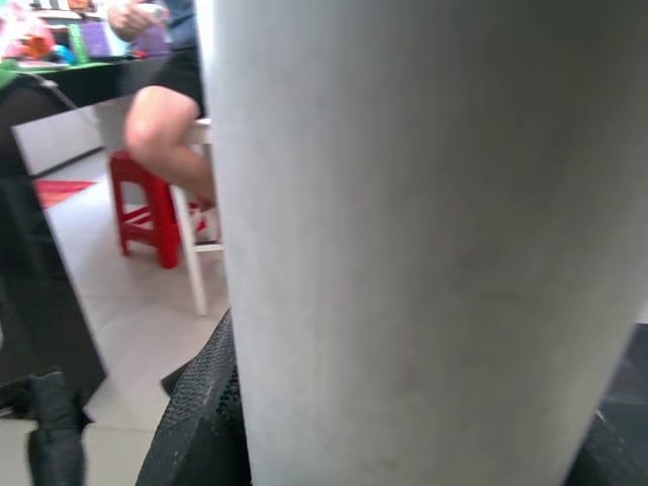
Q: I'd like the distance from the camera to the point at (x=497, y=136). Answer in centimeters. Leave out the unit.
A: 4.1
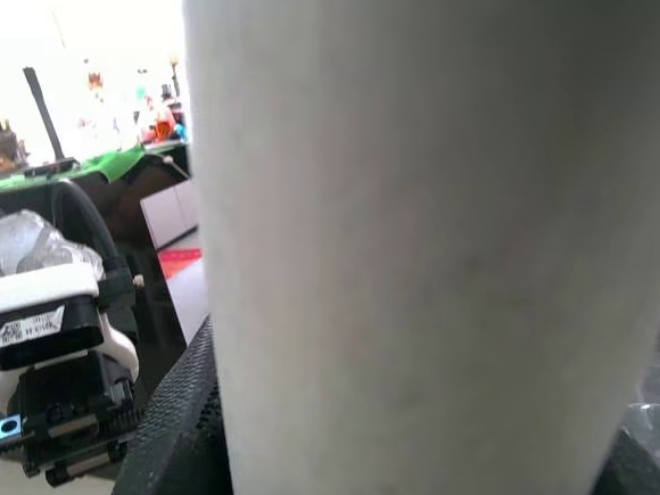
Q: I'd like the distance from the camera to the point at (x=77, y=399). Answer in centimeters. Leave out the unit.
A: 19.6
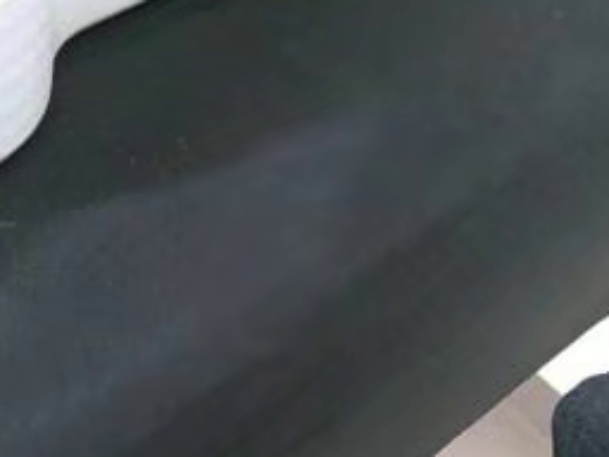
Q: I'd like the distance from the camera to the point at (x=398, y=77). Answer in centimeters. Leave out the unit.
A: 23.9
